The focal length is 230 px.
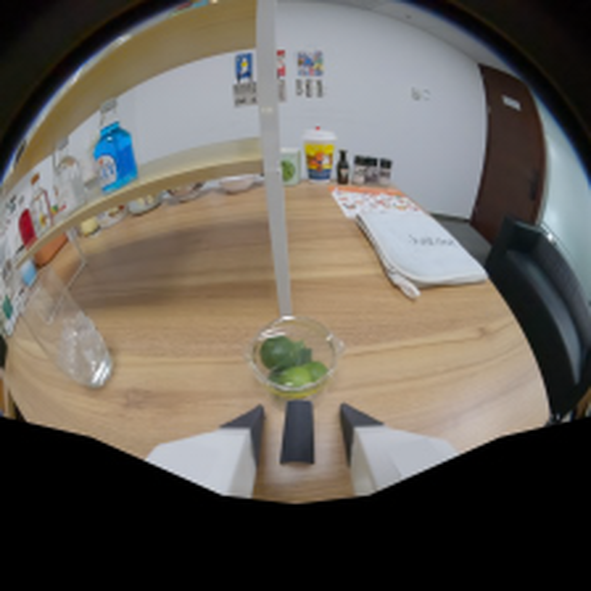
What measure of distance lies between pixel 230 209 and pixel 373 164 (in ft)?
1.27

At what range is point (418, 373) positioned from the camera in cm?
18.7

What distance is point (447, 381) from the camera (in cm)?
17.6

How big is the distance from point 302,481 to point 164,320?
0.22 metres

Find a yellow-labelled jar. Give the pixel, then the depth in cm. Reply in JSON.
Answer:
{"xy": [320, 154], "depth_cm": 48.5}

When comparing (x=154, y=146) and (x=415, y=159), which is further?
(x=415, y=159)

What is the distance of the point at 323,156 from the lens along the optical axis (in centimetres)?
49.1

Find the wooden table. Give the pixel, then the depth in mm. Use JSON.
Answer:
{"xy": [199, 304], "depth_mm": 257}

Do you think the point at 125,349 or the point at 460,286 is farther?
the point at 460,286

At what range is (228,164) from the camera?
12.8 centimetres

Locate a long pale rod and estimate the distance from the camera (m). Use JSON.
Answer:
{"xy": [273, 172], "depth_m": 0.131}

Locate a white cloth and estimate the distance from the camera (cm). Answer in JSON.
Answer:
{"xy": [415, 244], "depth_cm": 30.8}

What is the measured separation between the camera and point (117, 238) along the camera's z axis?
42.0 cm

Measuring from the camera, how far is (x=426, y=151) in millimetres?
1591

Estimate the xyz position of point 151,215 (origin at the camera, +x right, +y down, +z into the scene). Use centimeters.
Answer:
(-37.8, -21.6, 49.1)

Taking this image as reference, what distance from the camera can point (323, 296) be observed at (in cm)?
26.2

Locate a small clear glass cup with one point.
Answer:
(296,357)

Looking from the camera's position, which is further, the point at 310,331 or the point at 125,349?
the point at 125,349

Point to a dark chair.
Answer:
(547, 310)

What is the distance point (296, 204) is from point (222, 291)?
0.903ft

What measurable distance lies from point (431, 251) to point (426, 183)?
7.202 feet

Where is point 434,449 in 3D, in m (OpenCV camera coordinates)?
(0.055, 0.060, 0.063)

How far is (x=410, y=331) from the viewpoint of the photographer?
222 mm
